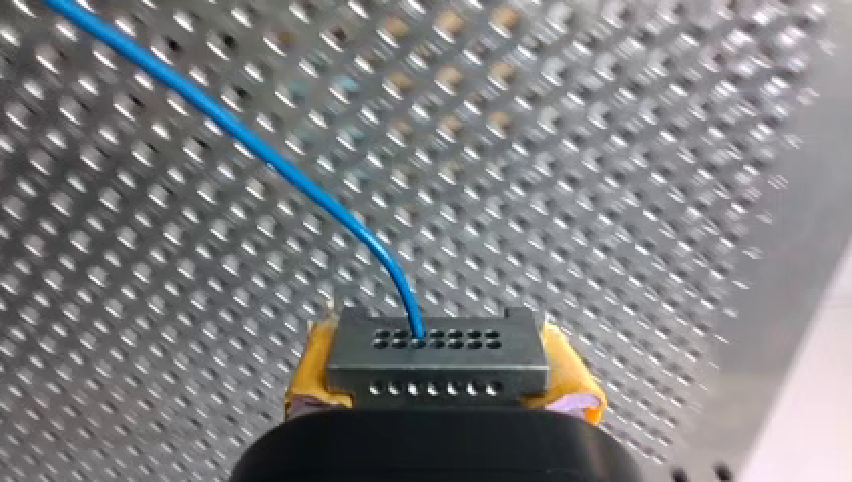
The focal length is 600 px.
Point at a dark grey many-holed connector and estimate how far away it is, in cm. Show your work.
Location: (437, 352)
Endpoints: (326, 357), (545, 357)
Span in pixels = 545 - 326 = 219 px
True span ≈ 4.1 cm
Depth = focal length * true span / span in pixels = 600 * 4.1 / 219 = 11.2 cm
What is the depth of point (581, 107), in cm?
24.0
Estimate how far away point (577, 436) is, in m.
0.081
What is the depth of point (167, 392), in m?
0.328
